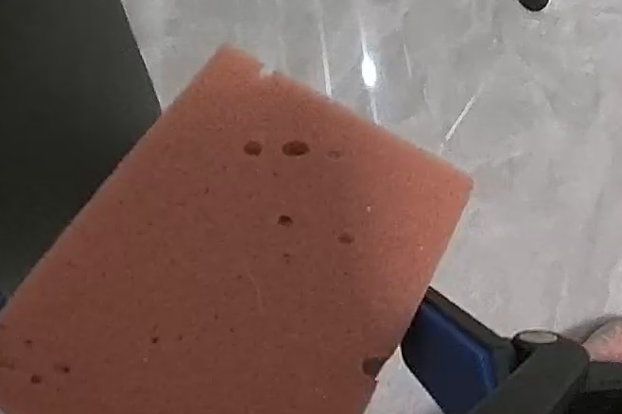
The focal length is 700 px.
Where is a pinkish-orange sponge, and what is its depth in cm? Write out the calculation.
Position in the image: (207, 327)
Opposite edges: (77, 216), (374, 376)
Size in pixels = sqrt((374 - 77)^2 + (376 - 216)^2) = 337 px
Actual size ≈ 6.2 cm
Distance from the camera = focal length * actual size / size in pixels = 700 * 6.2 / 337 = 12.9 cm
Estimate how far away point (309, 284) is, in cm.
12.6
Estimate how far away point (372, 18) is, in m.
0.464
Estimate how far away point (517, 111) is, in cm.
43.1
